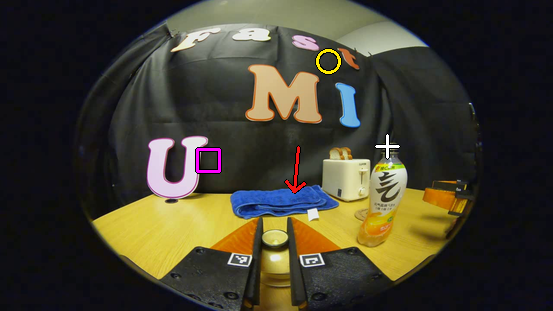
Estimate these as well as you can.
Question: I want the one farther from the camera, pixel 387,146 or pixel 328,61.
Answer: Pixel 328,61.

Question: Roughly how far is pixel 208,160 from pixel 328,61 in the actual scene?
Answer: ~35.6 inches.

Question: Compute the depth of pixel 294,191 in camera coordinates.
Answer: ~19.8 inches.

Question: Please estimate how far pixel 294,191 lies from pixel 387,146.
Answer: ~15.5 inches.

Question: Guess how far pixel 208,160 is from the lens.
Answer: ~21.1 inches.

